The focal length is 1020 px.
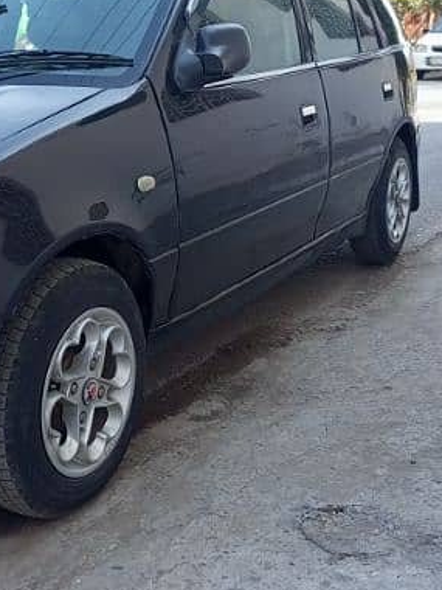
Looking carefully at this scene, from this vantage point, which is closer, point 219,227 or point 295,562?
point 295,562

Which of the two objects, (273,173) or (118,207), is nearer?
(118,207)

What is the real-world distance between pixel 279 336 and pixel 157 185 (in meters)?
1.69

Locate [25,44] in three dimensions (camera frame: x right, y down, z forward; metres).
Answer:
(-0.68, -0.88, 3.50)

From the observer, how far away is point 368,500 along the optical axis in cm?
322

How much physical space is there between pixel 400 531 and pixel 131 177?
1.29 meters

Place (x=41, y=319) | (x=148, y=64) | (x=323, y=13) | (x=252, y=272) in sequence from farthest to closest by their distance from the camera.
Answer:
(x=323, y=13), (x=252, y=272), (x=148, y=64), (x=41, y=319)

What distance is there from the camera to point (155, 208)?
10.5ft

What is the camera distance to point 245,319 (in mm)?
4944

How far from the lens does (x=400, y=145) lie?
18.9 feet

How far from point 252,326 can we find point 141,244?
1767 millimetres

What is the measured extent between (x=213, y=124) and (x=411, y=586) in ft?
5.41

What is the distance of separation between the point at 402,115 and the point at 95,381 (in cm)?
319

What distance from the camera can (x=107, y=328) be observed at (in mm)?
3049

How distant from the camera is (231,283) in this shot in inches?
150

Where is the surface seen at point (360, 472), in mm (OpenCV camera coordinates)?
(446, 570, 3411)

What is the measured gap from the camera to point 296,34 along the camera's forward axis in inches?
175

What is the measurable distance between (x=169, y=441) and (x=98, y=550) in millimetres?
748

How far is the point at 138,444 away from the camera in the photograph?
3.57 metres

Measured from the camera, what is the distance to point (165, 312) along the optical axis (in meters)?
3.42

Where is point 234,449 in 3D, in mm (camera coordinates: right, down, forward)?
(45, 526, 3571)

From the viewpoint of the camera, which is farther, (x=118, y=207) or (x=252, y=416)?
(x=252, y=416)

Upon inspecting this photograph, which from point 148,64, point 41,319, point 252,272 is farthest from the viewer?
point 252,272
